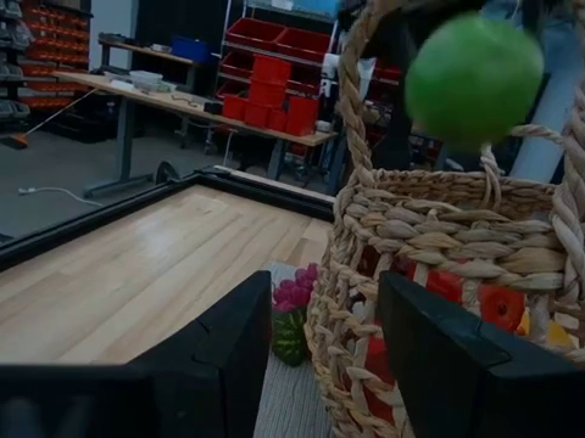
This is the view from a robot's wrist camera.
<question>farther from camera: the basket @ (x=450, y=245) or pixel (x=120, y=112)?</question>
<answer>Pixel (x=120, y=112).</answer>
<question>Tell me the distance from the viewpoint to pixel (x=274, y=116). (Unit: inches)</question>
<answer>About 89.9 inches.</answer>
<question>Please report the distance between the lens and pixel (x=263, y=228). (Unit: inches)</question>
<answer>About 26.2 inches.</answer>
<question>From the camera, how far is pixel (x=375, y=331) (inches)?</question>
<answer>About 7.6 inches.</answer>
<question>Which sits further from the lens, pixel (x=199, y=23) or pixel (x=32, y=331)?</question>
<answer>Pixel (x=199, y=23).</answer>
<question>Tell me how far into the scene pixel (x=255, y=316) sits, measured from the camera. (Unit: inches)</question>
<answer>About 3.1 inches.</answer>
